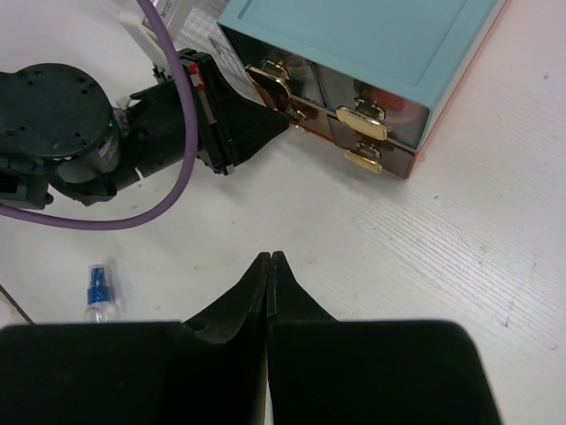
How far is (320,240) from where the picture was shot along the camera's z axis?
346mm

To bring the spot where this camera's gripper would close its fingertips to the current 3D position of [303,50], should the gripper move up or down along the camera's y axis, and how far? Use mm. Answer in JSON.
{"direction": "up", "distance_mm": 126}

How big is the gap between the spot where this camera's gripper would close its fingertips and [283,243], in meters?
0.205

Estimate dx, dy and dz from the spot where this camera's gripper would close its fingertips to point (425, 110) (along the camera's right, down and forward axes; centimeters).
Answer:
(8.8, -8.1, 5.5)

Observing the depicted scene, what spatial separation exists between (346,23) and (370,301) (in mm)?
230

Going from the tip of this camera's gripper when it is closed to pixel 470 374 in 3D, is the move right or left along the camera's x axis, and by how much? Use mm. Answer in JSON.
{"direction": "right", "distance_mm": 21}

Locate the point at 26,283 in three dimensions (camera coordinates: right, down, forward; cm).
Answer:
(-31.4, 8.3, 41.9)

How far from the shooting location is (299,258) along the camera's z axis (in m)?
0.347

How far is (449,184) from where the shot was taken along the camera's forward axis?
12.89 inches

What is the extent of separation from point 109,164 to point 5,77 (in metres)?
0.070

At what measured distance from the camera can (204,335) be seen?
6.8 centimetres

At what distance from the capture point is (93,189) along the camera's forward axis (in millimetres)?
258

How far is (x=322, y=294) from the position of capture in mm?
335

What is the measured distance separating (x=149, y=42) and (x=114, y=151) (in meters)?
0.084

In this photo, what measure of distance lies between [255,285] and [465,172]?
292mm

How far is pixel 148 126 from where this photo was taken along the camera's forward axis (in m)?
0.267

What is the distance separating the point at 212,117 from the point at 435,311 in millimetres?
254

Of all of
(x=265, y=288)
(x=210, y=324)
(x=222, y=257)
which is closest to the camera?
(x=210, y=324)

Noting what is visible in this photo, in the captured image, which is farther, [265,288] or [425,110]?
[425,110]

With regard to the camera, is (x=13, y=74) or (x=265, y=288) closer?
(x=265, y=288)

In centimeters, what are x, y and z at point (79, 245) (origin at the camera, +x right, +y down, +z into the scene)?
(-24.4, 3.6, 41.1)

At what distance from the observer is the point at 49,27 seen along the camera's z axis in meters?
0.498

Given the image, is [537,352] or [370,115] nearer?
[370,115]

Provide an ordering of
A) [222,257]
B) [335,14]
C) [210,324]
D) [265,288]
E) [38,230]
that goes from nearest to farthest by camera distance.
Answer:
[210,324]
[265,288]
[335,14]
[222,257]
[38,230]

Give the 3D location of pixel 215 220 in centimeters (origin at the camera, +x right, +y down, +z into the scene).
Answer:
(-7.5, 0.5, 37.7)

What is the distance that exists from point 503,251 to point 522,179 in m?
0.069

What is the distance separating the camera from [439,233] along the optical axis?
0.321m
